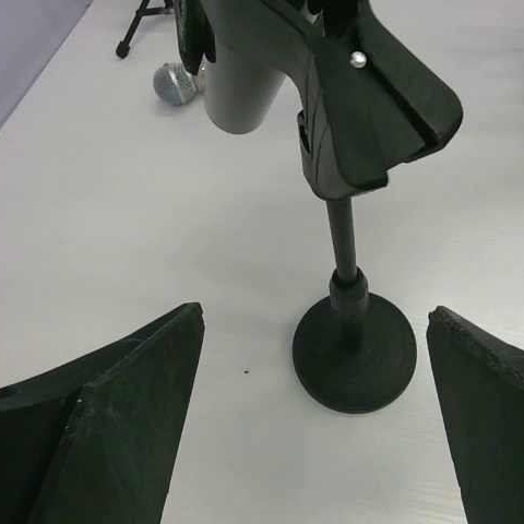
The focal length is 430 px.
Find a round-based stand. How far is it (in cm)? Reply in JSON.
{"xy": [360, 381], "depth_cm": 35.6}
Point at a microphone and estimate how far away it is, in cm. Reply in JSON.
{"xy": [176, 86], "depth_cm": 52.9}
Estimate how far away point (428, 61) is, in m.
0.552
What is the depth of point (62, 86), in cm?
61.1
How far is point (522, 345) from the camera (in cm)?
36.8
